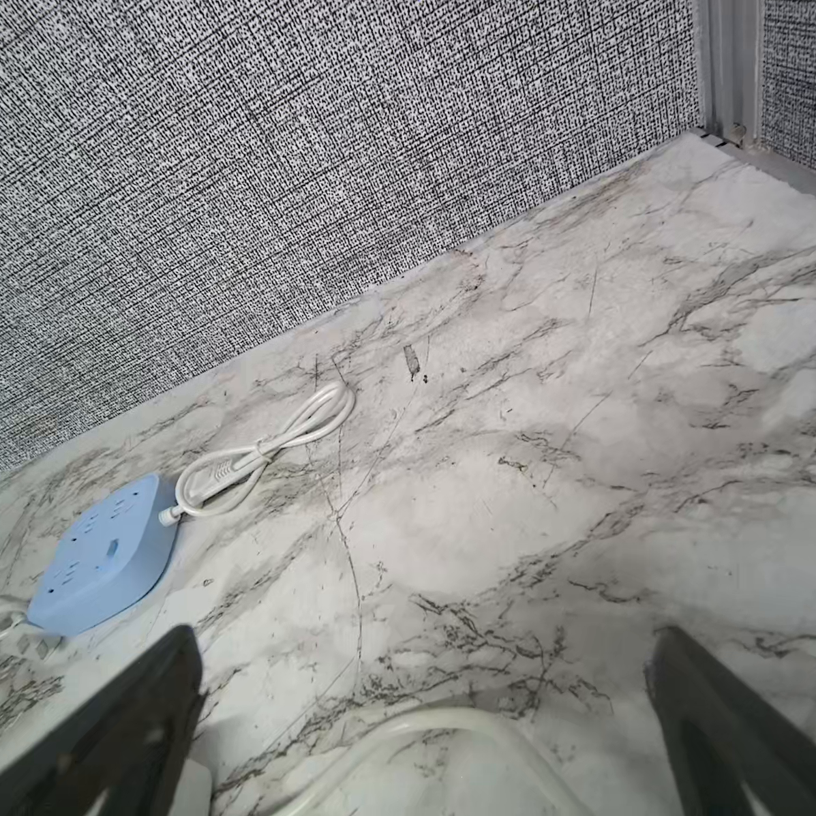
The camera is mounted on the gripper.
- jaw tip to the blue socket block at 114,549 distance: 13 inches
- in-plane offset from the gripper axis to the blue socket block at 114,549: 9 inches to the left and 6 inches down
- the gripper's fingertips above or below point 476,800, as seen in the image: above
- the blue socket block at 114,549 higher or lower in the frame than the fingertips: higher
